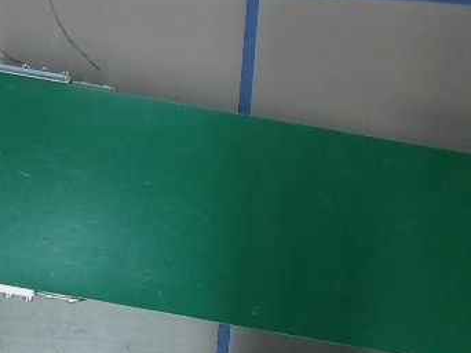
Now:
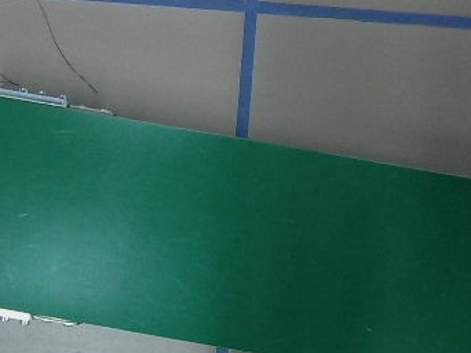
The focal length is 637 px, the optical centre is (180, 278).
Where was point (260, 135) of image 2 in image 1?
[263, 112]
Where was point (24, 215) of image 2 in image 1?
[27, 192]
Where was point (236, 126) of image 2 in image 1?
[238, 102]
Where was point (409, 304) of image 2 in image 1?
[412, 280]
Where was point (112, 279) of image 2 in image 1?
[115, 255]
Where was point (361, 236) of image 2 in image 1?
[364, 212]
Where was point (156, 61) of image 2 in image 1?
[158, 38]
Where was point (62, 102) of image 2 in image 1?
[65, 78]
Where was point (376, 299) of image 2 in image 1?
[379, 276]
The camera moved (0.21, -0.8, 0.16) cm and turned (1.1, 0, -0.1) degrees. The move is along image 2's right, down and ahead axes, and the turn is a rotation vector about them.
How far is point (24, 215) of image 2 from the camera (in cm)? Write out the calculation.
Same point in image 1: (27, 192)
Lens distortion: small
With the camera's turn undone = (27, 192) rotated by (-1.1, 0, 0.1) degrees = (28, 204)
Shift in y = 204 − 215 = -11 px
Pixels from centre = 204 − 278 = -74 px
Depth = (focal length × move down − pixels from centre × move ahead) / shift = (637 × (-0.8) − (-74) × 0.16) / (-11) = (-509.6 − (-11.84)) / (-11) = -497.76 / (-11) = 45.3 cm
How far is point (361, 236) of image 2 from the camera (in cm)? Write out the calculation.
Same point in image 1: (364, 212)
Lens distortion: small
With the camera's turn undone = (364, 212) rotated by (-1.1, 0, 0.1) degrees = (364, 225)
Shift in y = 225 − 236 = -11 px
Pixels from centre = 225 − 278 = -53 px
Depth = (focal length × move down − pixels from centre × move ahead) / shift = (637 × (-0.8) − (-53) × 0.16) / (-11) = (-509.6 − (-8.48)) / (-11) = -501.12 / (-11) = 45.6 cm
